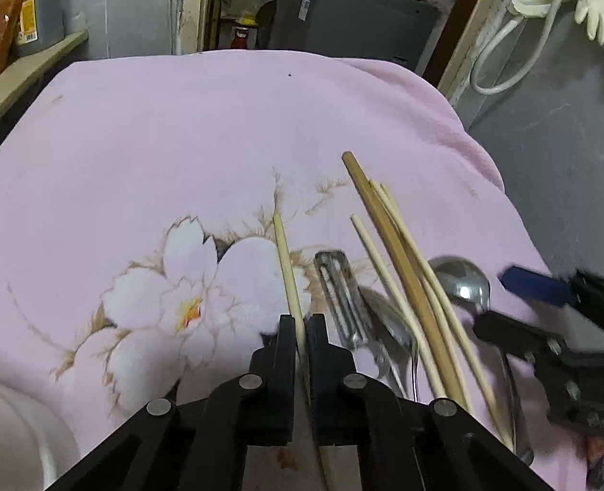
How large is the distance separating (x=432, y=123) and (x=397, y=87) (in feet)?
0.21

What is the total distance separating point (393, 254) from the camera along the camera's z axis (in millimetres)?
165

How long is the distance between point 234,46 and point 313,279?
158.9 centimetres

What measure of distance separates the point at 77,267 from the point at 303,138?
17.2 centimetres

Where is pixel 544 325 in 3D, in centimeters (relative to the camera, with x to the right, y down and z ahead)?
(17.9, 5.9, 15.6)

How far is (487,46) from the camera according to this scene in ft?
1.50

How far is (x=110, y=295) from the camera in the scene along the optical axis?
11.5 centimetres

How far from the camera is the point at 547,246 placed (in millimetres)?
557

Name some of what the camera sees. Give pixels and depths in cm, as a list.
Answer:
- single chopstick [287, 261]: 14.8 cm
- pink cloth [181, 136]: 18.3 cm

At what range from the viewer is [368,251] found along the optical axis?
0.17 m

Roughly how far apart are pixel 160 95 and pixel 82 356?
0.688 feet

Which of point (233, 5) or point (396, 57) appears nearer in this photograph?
point (396, 57)

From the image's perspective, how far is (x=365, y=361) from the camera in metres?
0.13

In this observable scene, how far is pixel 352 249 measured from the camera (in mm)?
163

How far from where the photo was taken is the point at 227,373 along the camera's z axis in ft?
0.36

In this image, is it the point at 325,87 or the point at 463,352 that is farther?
the point at 325,87

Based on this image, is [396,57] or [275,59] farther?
[396,57]

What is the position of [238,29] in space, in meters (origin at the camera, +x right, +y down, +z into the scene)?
(-0.335, -1.166, 1.245)
